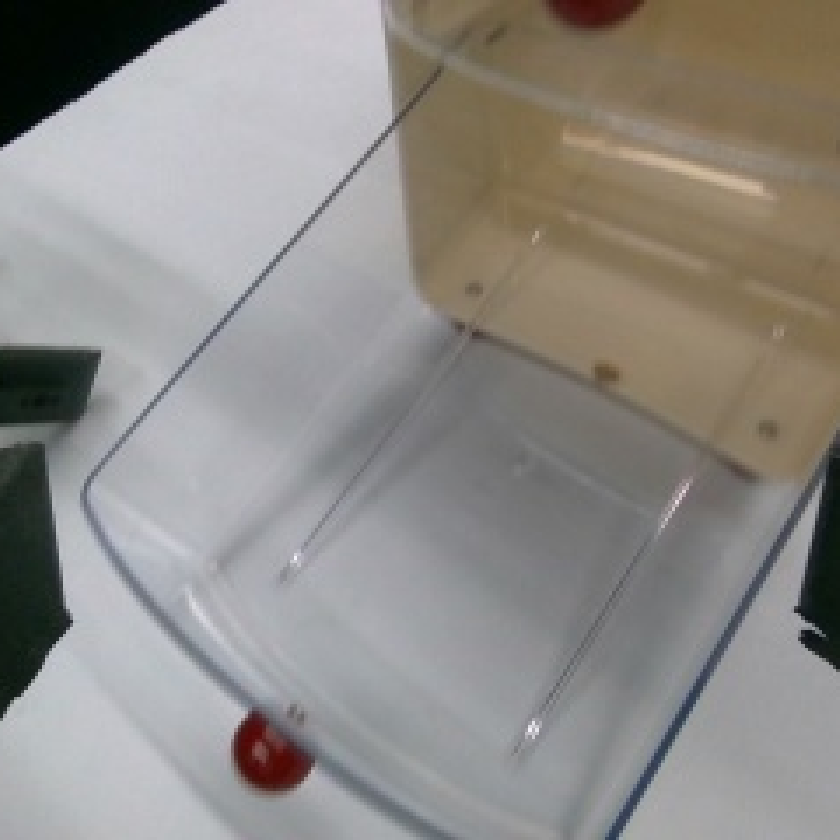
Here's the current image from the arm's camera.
Check whether the width of the small red ball at (271, 761) is under 3 centimetres.
Answer:
yes
What's the depth of the small red ball at (271, 761) in this frame? Report lengths in cm.
Answer:
about 15.0 centimetres
